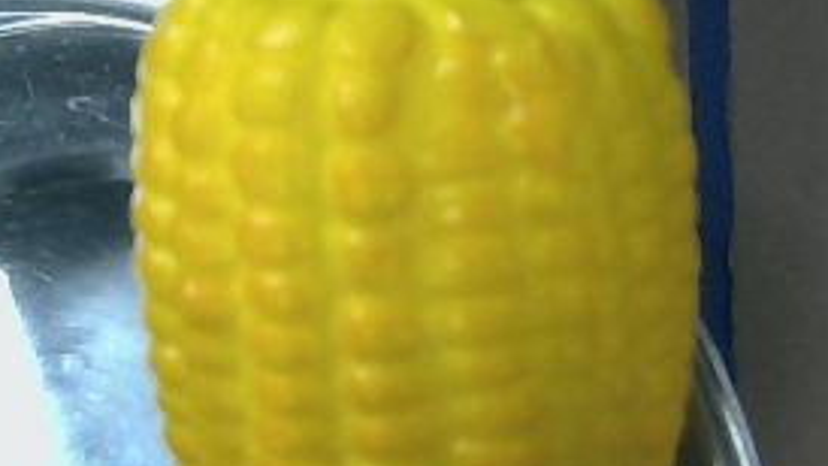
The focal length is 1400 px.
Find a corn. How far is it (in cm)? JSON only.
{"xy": [418, 246], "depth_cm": 11.7}
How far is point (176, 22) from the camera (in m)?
0.128
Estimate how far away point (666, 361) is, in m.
0.128
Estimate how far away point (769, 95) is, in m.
0.327
